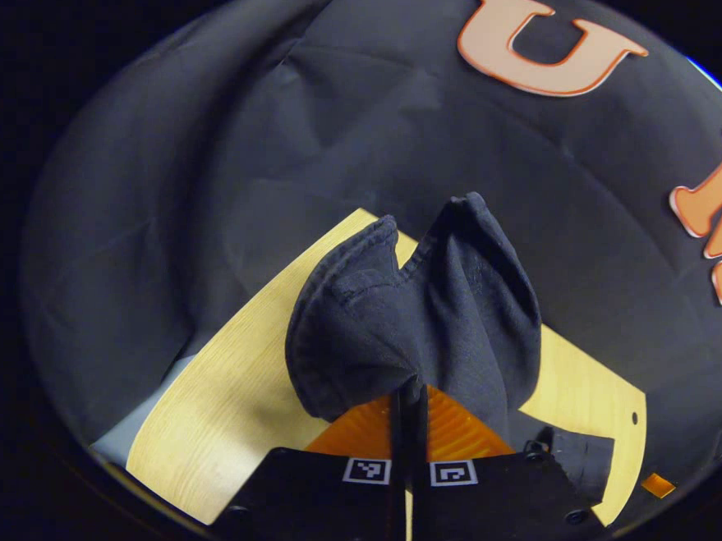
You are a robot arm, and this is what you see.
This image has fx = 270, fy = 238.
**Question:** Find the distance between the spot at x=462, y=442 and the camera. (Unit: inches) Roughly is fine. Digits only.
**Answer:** 3

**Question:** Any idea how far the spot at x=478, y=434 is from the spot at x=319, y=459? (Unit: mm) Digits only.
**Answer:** 65

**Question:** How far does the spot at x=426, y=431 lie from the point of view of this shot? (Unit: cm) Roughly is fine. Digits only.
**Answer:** 9

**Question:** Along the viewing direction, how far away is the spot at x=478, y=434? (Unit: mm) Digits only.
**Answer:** 81

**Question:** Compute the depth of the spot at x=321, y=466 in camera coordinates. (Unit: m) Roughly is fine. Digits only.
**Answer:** 0.06

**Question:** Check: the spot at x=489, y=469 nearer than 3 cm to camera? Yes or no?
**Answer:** no

